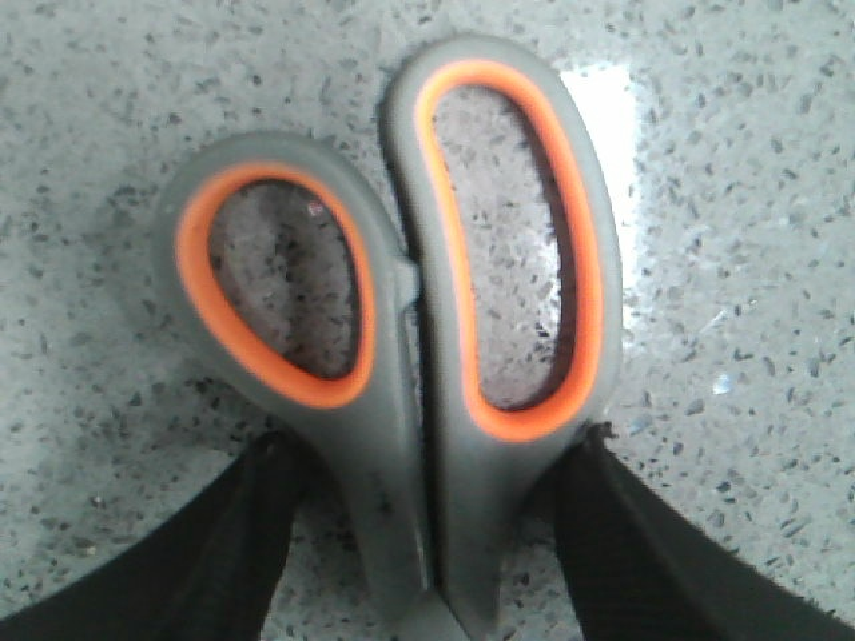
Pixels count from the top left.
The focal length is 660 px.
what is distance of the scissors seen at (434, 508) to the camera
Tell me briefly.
Roughly 0.117m from the viewpoint.
